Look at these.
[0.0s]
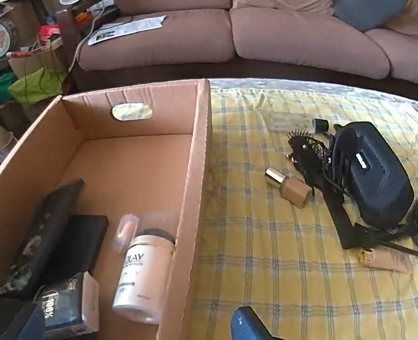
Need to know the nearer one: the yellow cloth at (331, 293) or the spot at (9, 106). The yellow cloth at (331, 293) is closer.
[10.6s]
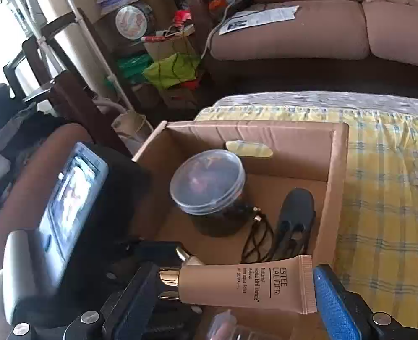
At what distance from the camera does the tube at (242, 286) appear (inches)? 4.2 inches, roughly.
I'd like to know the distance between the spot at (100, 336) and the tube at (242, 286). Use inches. 2.6 inches
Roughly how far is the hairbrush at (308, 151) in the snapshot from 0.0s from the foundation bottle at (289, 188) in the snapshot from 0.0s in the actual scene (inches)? Looks like 3.5 inches.
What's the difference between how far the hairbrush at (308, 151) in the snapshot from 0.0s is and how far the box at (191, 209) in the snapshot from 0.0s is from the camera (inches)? 7.0 inches, approximately.
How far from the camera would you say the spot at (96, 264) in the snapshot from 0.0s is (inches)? It's about 10.5 inches away.
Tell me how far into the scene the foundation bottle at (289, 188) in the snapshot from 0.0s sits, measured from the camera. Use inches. Maybe 12.7 inches.
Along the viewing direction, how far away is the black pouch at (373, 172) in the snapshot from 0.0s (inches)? About 12.1 inches from the camera.
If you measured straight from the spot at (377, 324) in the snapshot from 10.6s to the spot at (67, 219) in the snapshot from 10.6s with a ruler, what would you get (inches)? Close to 5.9 inches.
